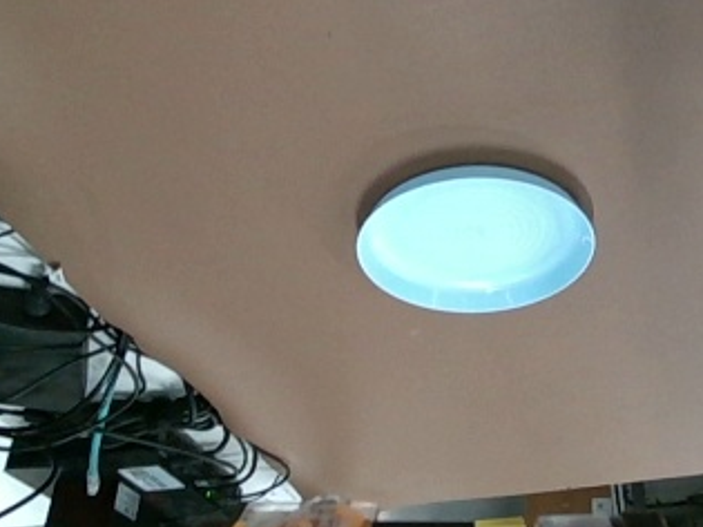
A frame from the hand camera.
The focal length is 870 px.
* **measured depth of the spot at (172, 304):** 31.7 in.
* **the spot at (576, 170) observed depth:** 24.0 in.
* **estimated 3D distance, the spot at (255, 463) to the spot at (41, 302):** 15.5 in.
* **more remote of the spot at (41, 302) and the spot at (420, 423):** The spot at (420, 423).
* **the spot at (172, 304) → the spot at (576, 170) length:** 15.3 in.
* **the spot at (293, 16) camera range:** 20.1 in.
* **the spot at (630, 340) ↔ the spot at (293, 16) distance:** 19.2 in.
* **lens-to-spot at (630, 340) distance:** 32.3 in.
